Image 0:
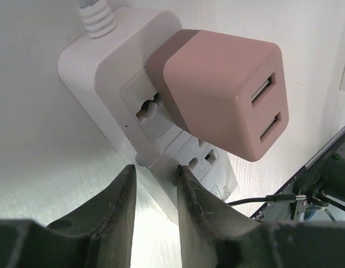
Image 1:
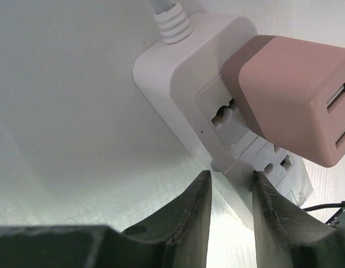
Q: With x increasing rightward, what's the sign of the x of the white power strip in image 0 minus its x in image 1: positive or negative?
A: Negative
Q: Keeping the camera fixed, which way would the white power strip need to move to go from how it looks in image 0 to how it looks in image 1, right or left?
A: Right
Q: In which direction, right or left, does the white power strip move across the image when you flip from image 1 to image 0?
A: Left
